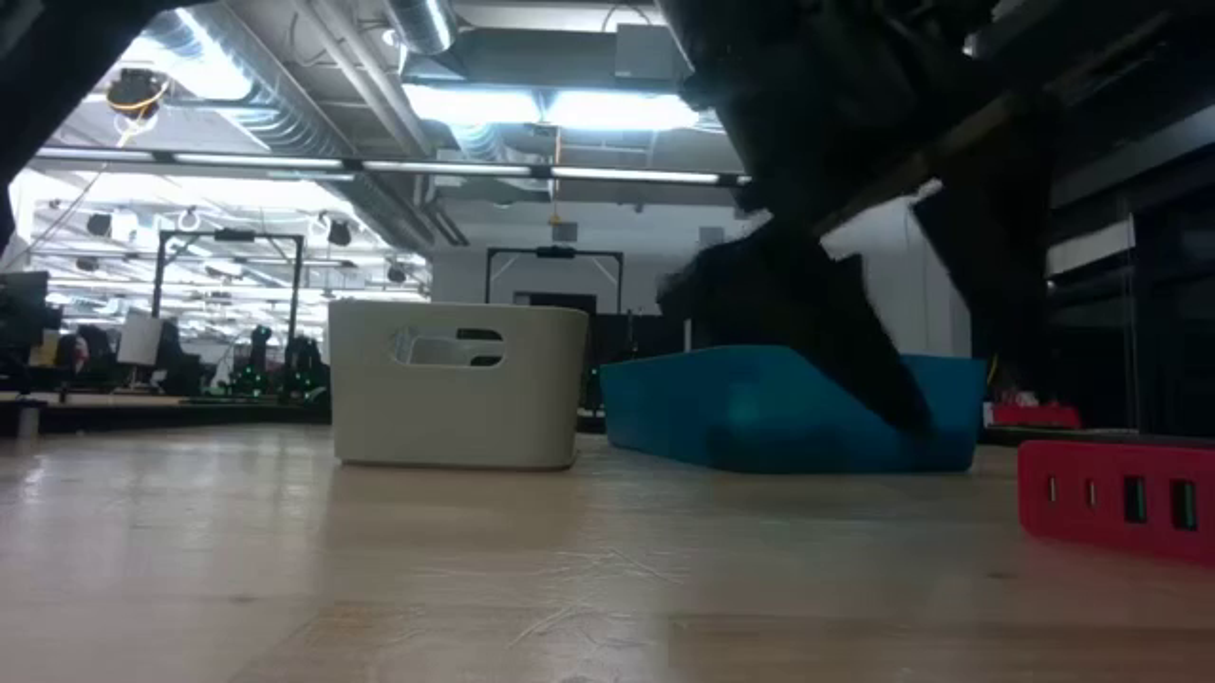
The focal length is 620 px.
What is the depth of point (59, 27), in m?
0.325
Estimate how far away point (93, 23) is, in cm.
33.3
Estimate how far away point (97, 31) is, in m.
0.337
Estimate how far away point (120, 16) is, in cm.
33.7
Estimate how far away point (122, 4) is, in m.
0.334
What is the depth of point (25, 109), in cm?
34.6
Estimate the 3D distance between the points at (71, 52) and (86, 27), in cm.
1.7
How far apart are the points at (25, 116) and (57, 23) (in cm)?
6.2
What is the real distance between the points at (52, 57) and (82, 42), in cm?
1.7
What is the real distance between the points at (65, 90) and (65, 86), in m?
0.003
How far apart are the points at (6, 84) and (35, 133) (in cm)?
3.4
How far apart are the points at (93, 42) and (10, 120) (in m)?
0.066
